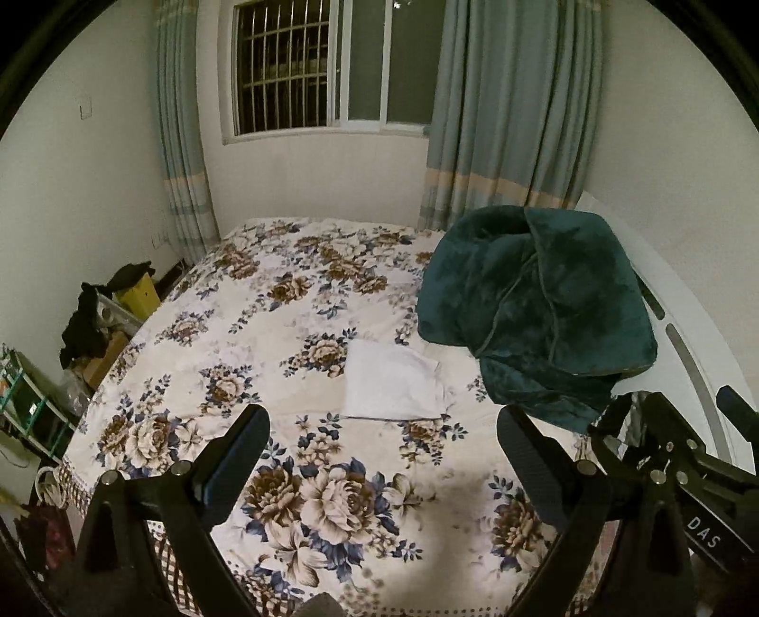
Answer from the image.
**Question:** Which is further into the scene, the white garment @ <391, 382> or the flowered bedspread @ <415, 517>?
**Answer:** the white garment

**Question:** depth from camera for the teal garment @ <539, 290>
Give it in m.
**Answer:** 0.915 metres

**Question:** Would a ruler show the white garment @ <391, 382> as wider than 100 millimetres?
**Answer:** yes

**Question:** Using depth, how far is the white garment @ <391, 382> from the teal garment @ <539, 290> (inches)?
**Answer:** 23.8 inches

